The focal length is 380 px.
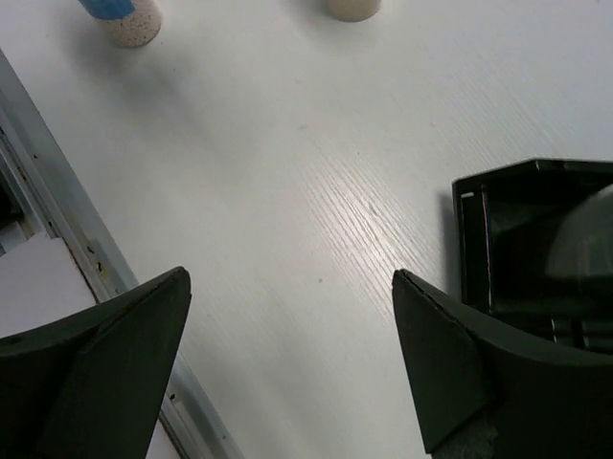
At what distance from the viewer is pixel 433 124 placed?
1.154 ft

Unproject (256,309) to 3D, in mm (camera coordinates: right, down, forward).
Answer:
(-43, 64, 322)

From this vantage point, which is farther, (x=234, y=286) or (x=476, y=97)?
(x=476, y=97)

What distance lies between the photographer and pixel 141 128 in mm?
357

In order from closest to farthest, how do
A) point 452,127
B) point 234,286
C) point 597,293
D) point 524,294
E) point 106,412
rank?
point 106,412
point 597,293
point 524,294
point 234,286
point 452,127

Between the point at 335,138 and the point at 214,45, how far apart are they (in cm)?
15.7

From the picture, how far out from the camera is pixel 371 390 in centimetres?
30.8

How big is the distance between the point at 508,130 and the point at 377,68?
137mm

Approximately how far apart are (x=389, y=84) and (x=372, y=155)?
0.246 feet

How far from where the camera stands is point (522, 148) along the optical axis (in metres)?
0.345

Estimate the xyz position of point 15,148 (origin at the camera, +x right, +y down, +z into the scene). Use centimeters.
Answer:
(-27.8, -8.3, 35.4)

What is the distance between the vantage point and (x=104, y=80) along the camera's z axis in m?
0.367

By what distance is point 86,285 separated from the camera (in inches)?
12.86

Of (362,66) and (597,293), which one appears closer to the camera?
(597,293)

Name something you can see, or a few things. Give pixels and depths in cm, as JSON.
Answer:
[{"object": "white blue-banded bottle", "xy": [120, 19], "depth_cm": 33.9}, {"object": "tray", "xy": [536, 239], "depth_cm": 26.8}]

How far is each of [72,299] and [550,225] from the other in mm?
385

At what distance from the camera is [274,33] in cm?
37.4

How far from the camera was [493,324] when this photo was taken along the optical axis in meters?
0.090
